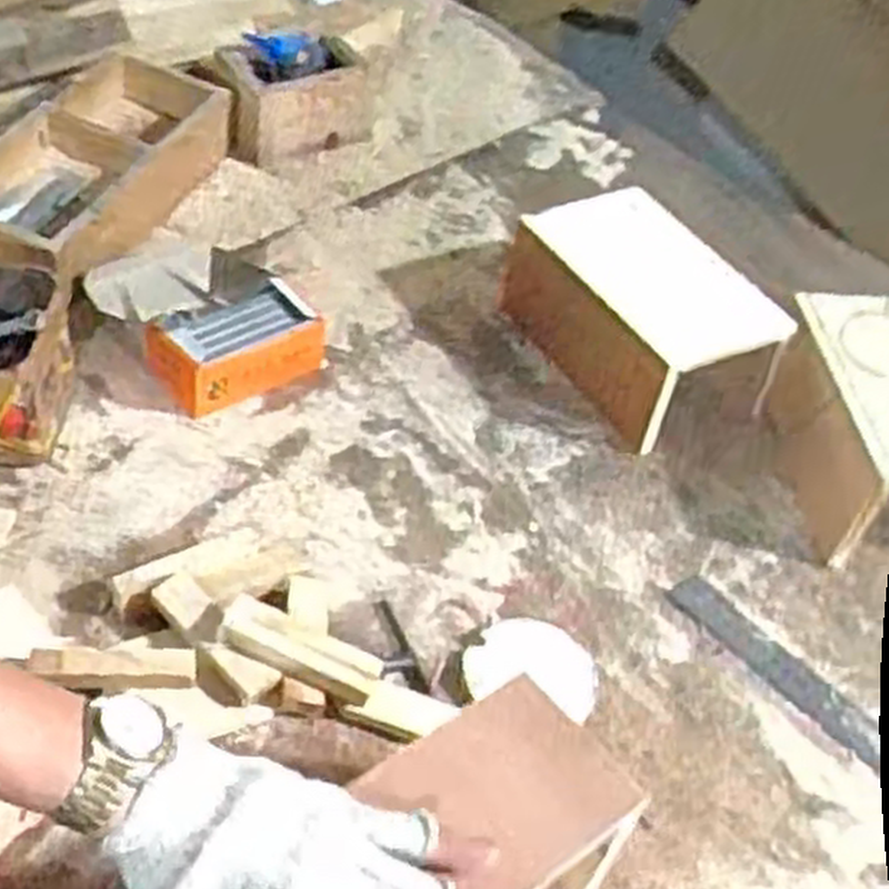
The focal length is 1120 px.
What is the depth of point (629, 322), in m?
0.782
